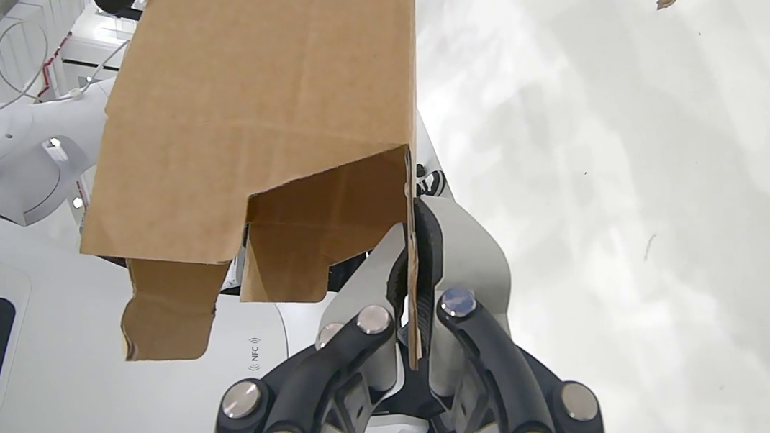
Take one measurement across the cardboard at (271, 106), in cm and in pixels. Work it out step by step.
Physical span ≈ 8.1 cm
Opposite edges: (106, 106), (414, 106)
Span in pixels = 414 - 106 = 308 px
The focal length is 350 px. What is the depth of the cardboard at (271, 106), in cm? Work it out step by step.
Distance from the camera = focal length * physical span / span in pixels = 350 * 8.1 / 308 = 9.2 cm
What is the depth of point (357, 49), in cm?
10.7
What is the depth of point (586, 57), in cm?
25.6
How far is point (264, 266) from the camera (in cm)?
15.3
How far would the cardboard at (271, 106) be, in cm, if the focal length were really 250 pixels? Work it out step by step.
Distance from the camera = focal length * physical span / span in pixels = 250 * 8.1 / 308 = 6.6 cm
